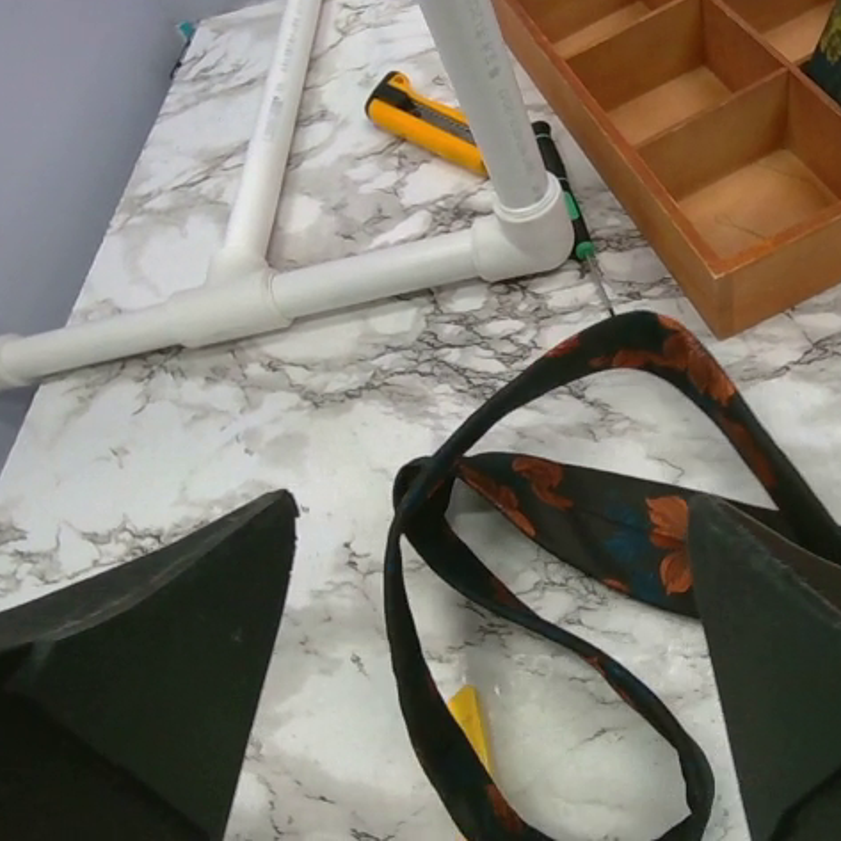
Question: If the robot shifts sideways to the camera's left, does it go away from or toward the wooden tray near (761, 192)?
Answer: away from

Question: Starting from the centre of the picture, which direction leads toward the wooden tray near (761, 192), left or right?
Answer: right

